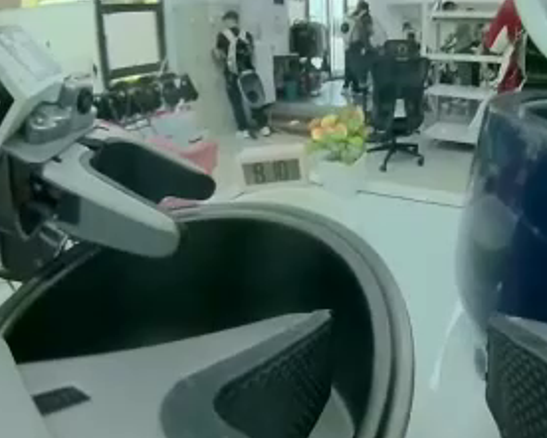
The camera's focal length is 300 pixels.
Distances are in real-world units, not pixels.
Between the spot at pixel (242, 236) and the spot at pixel (209, 100), the distance is 4.34 metres.
The Euclidean distance from the spot at pixel (262, 254) to the spot at pixel (381, 119) measures 2.51 metres.
Out of the spot at pixel (262, 254) and the spot at pixel (456, 157), the one further from the camera is the spot at pixel (456, 157).
Taking the spot at pixel (242, 236) as the reference, the spot at pixel (209, 100) is farther away by 3.94 metres.
The scene depth at the spot at pixel (381, 119) is 2.38 metres.
